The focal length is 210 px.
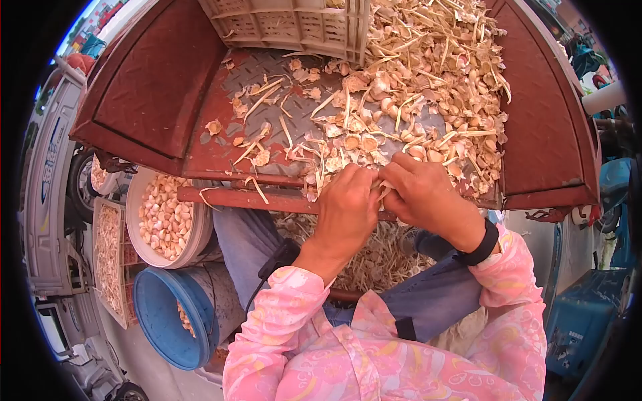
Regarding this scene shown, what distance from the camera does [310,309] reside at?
228 mm

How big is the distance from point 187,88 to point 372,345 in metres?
0.509

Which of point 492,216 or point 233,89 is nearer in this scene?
point 233,89

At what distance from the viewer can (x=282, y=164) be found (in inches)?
11.89

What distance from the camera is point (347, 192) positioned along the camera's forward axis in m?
0.204

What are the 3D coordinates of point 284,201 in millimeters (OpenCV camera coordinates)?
(-69, -7, 303)

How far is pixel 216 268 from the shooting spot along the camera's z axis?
0.588 metres

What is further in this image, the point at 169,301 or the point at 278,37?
the point at 169,301

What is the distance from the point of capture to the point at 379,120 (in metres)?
0.324

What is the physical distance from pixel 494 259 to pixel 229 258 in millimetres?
436

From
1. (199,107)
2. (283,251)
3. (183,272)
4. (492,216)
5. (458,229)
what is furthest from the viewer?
(492,216)

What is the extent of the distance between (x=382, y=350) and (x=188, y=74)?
0.537 m

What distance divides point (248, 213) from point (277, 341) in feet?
0.821

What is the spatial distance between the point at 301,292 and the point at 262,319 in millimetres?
68

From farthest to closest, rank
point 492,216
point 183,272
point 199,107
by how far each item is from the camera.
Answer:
1. point 492,216
2. point 183,272
3. point 199,107

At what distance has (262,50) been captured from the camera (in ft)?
1.083

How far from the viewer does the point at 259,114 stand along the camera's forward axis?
316mm

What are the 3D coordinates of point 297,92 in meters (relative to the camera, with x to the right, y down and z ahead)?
(-0.059, -0.201, 0.323)

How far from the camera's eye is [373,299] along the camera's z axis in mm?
379

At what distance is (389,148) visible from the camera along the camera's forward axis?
1.028ft

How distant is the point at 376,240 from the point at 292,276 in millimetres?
439

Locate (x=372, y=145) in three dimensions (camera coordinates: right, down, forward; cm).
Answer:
(6.4, -9.3, 30.1)
